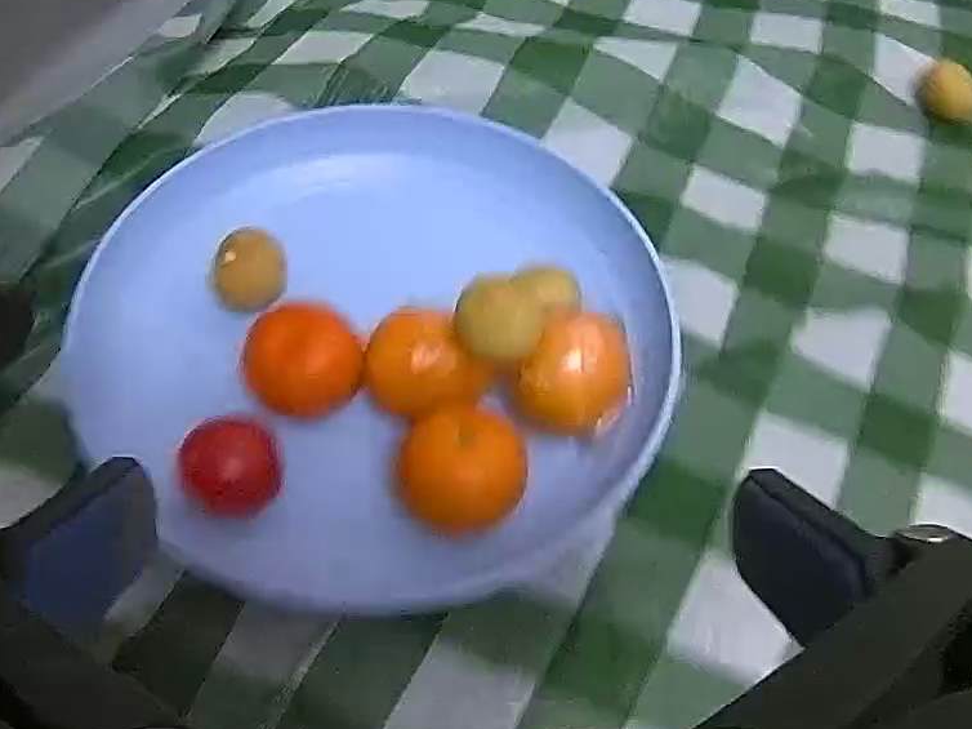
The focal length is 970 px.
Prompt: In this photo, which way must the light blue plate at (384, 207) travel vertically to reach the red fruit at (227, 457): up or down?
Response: down

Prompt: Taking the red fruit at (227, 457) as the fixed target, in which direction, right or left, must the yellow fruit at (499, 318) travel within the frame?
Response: left

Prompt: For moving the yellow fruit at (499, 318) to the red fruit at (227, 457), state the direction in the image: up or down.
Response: down

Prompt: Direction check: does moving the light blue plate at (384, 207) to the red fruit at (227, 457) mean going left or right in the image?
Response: left

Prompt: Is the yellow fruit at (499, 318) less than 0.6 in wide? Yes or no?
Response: no

